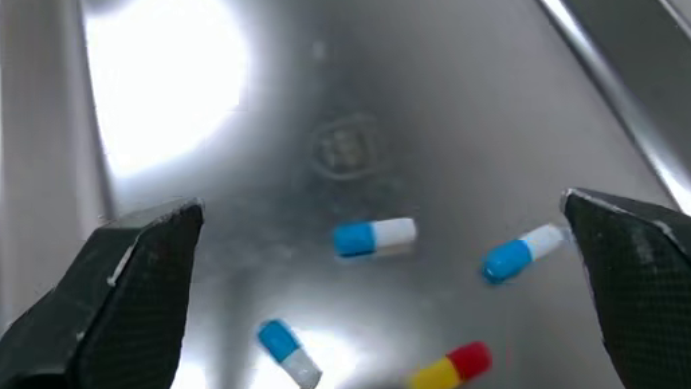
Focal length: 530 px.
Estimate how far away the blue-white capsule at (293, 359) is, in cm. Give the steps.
Physical size ≈ 1.9 cm
Edges: (265, 324), (316, 386)
Size in the image = √((316 - 265)² + (386 - 324)²) = 80 px
Depth = focal length × physical size / size in the image = 530 × 1.9 / 80 = 12.6 cm
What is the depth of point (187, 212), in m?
0.091
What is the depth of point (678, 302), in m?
0.068
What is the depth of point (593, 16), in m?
0.172
